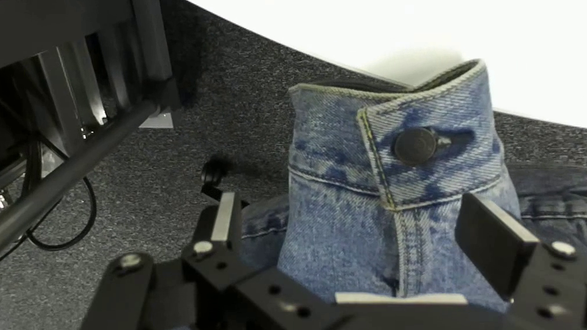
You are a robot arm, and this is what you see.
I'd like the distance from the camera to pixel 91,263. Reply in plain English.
Maybe 136.9 centimeters.
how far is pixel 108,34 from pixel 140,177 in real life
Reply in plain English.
~44.1 centimeters
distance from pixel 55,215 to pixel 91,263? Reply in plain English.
Roughly 22.0 centimeters in a straight line.
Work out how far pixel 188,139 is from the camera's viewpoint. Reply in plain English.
The camera is 106.7 centimeters from pixel 188,139.
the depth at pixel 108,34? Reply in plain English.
85.9 centimeters from the camera.
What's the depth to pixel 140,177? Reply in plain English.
Looks like 115.2 centimeters.
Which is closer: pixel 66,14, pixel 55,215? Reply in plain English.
Closer: pixel 66,14
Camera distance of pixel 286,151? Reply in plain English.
Roughly 105.0 centimeters from the viewpoint.
